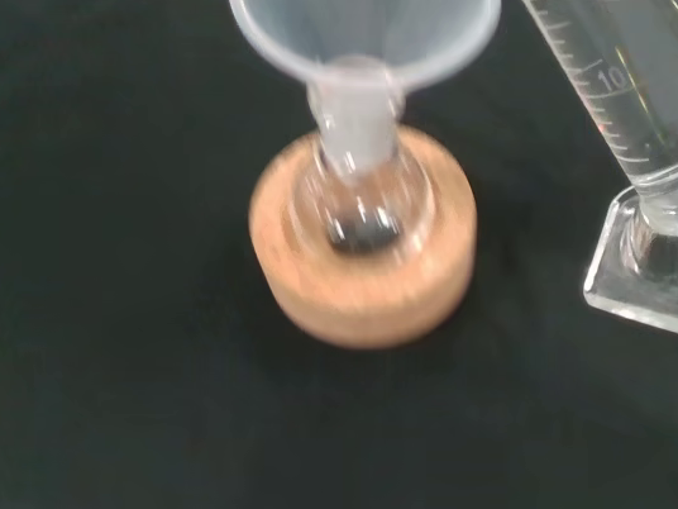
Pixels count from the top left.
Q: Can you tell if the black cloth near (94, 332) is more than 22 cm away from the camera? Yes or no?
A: yes
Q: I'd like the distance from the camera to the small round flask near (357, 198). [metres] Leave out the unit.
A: 0.247
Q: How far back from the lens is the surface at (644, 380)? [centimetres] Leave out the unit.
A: 26.1
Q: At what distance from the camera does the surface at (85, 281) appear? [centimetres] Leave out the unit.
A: 30.3
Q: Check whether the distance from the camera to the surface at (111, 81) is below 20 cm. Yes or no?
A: no
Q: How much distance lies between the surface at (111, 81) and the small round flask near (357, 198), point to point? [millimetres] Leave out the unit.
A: 163
